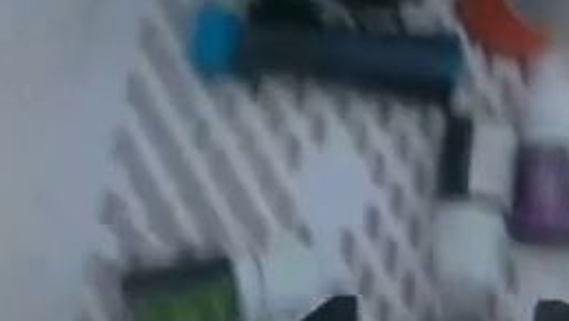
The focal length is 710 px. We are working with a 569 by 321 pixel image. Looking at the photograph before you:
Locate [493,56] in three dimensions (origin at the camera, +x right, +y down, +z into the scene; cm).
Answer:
(5.8, -2.9, 19.2)

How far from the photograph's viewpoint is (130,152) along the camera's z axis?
0.583 ft

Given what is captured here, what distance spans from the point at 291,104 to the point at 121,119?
4.1cm

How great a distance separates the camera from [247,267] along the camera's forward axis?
16.9cm

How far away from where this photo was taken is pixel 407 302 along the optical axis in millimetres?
177

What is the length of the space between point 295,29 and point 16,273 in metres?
0.084

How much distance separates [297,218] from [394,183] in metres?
0.027

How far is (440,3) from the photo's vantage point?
193 mm

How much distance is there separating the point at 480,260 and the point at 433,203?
0.77 inches

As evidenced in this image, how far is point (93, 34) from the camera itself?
0.184 m

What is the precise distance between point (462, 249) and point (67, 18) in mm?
111

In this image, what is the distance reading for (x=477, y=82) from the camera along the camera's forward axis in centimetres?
19.2

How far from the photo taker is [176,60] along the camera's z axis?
186 millimetres

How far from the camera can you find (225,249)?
0.175 m

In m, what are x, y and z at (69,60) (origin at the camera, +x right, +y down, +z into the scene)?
(-0.050, -0.024, 0.182)

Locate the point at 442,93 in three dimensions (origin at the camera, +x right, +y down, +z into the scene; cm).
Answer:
(4.1, -1.7, 17.9)

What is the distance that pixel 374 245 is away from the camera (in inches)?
7.08

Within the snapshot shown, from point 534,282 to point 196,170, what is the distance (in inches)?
3.62
